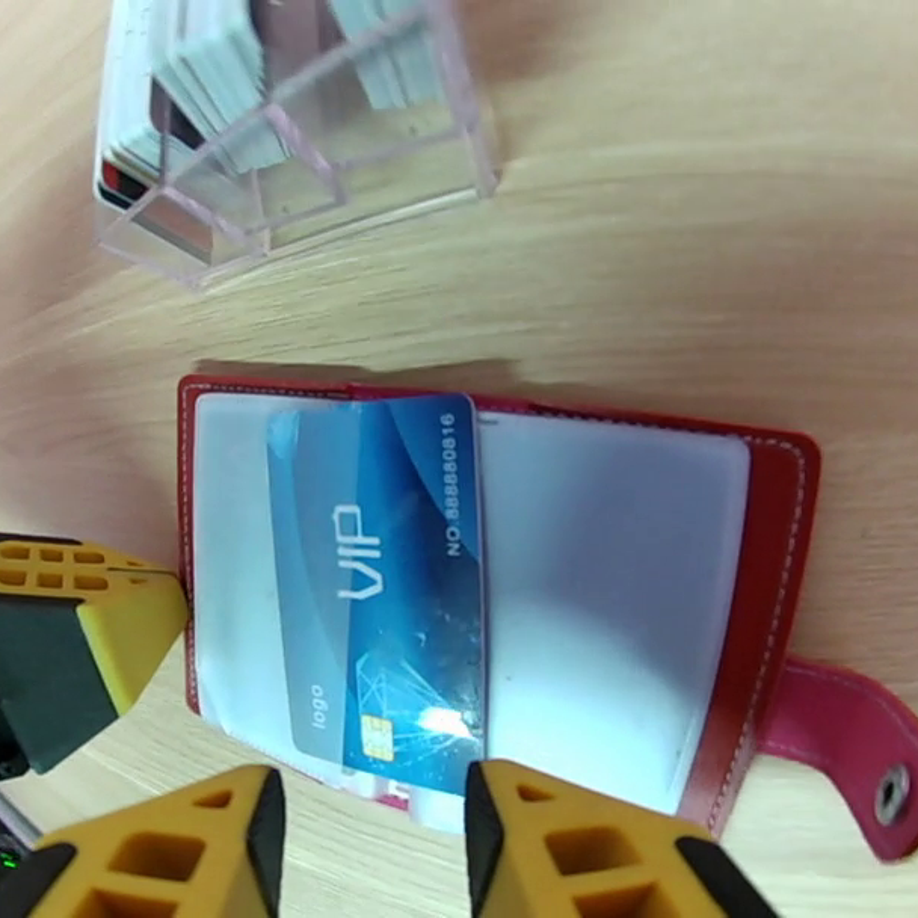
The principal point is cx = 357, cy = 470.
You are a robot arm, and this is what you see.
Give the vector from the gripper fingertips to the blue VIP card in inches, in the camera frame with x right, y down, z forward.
(0.0, -1.9, 1.6)
